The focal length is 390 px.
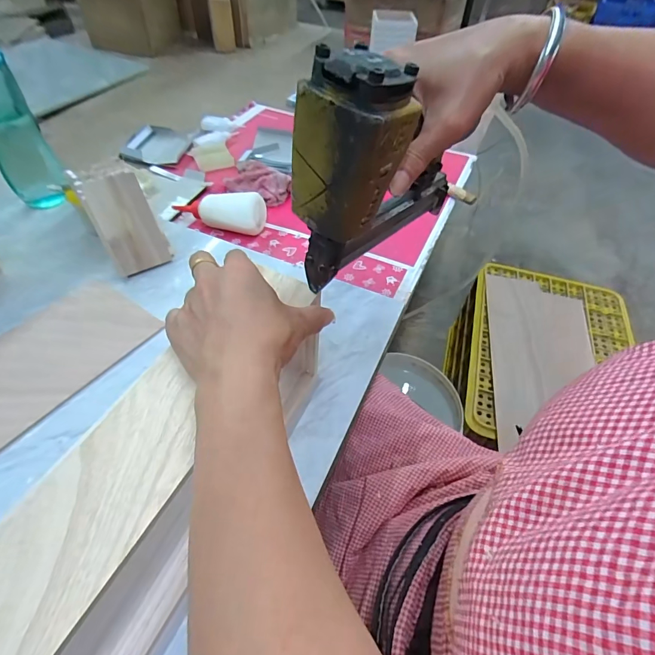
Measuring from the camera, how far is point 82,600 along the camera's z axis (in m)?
0.197

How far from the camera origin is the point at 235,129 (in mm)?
867

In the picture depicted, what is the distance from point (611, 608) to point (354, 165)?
0.216 m

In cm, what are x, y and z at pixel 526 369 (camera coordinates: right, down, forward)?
(53.6, 11.4, 104.9)

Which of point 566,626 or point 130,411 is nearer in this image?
point 566,626

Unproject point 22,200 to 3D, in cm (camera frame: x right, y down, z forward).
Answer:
(-49.8, -20.7, 63.5)

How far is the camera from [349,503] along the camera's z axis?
17.90 inches

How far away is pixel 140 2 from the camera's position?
114.0 centimetres

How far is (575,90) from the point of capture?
287mm

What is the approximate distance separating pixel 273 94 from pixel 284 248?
776 mm

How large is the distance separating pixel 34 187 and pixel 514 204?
2.106 meters

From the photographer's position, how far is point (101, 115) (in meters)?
0.892

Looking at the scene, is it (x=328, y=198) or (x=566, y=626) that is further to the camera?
(x=328, y=198)

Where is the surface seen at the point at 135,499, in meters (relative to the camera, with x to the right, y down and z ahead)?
(-0.112, 0.100, 0.227)

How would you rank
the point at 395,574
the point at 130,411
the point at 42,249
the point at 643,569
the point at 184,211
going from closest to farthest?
the point at 643,569 → the point at 130,411 → the point at 395,574 → the point at 42,249 → the point at 184,211

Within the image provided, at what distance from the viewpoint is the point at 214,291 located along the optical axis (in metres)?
0.274

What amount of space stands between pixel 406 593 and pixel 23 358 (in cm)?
46.8

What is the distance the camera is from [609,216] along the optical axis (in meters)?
1.942

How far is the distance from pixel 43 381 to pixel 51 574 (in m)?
0.293

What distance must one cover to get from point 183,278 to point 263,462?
0.419m

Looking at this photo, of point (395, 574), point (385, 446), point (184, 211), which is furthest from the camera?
point (184, 211)

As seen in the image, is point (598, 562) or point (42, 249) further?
point (42, 249)

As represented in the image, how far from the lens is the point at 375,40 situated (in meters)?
1.039
